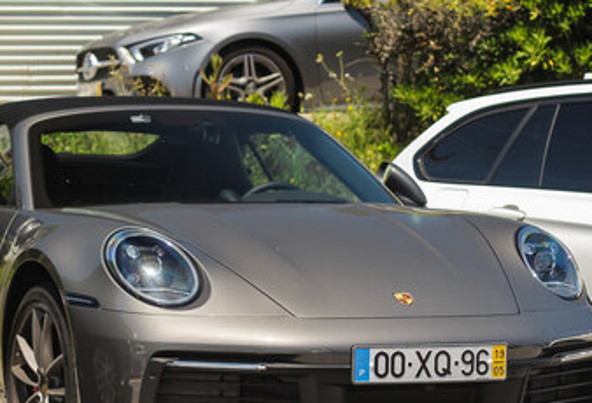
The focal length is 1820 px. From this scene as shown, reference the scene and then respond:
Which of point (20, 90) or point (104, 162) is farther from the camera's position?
point (20, 90)

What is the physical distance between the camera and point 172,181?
7.06m

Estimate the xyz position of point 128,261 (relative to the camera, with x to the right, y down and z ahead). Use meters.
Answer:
(-0.55, 0.20, 5.95)

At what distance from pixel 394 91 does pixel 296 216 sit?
24.0 ft

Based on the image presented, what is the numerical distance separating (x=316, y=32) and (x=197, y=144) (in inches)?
336

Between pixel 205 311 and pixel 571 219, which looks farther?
pixel 571 219

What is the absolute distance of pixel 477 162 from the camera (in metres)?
8.67

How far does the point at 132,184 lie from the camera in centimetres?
700

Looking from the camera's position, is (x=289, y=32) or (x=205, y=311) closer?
(x=205, y=311)

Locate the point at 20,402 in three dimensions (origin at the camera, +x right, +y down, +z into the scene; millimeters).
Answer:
(-986, 717, 6494)

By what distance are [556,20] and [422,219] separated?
6705 millimetres

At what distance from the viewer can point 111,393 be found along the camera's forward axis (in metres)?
5.80

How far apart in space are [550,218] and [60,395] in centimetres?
278

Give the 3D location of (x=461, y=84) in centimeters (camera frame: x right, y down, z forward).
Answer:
(122, -86, 1350)

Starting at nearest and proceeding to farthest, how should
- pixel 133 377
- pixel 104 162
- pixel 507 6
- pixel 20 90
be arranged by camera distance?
pixel 133 377, pixel 104 162, pixel 507 6, pixel 20 90

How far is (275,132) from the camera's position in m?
7.38

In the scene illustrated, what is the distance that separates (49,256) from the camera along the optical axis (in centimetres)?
617

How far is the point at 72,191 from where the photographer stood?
6.87 m

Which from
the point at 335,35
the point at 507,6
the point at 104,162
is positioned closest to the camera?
the point at 104,162

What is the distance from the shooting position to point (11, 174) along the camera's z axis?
276 inches

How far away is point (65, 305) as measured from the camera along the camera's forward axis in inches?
236

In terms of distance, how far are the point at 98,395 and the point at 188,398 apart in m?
0.30

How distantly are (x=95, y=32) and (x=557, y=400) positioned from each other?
13.4m
